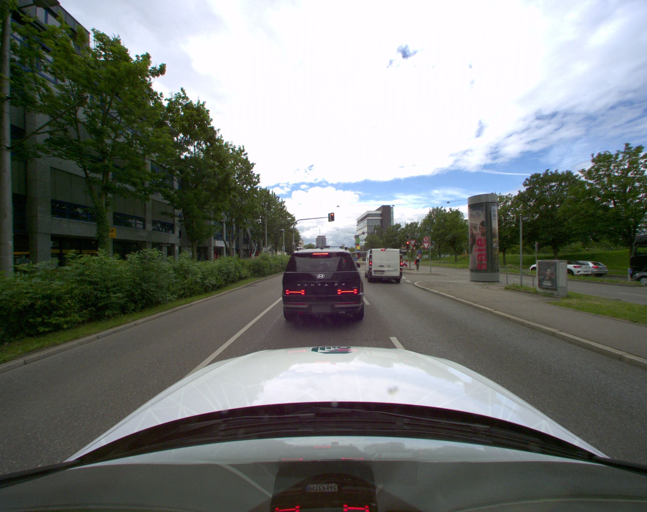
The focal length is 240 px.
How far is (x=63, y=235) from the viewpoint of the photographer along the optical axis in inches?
555

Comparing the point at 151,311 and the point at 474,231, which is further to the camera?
the point at 474,231

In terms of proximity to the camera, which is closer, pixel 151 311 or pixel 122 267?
pixel 122 267

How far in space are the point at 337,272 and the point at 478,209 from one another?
12.1m

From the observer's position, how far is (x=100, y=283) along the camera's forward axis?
6.19 m

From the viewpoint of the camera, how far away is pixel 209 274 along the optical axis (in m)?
11.2

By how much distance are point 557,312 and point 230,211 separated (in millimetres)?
26717

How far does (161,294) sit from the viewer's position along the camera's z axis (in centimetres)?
762

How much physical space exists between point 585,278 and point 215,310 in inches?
999

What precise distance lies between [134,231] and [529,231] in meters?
43.8

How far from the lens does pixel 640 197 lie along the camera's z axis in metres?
19.8

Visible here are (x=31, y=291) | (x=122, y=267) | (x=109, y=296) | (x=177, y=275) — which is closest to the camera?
(x=31, y=291)

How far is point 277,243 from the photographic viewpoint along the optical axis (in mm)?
51779

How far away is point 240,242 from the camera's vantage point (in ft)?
141

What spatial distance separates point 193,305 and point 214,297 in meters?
1.73

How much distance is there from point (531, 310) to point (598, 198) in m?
28.0

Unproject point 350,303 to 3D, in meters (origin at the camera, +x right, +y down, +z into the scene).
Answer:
(0.46, 1.00, 5.01)

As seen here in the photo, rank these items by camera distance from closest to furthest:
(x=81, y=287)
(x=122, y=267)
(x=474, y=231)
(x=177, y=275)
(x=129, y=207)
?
1. (x=81, y=287)
2. (x=122, y=267)
3. (x=177, y=275)
4. (x=474, y=231)
5. (x=129, y=207)

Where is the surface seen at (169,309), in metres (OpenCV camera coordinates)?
(-4.88, 1.67, 7.47)

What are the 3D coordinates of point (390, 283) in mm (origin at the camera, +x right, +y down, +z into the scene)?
(3472, 1562, 13470)

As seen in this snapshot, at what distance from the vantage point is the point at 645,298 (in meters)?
12.6

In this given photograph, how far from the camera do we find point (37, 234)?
12.9m

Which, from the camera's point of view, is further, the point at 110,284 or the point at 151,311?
the point at 151,311
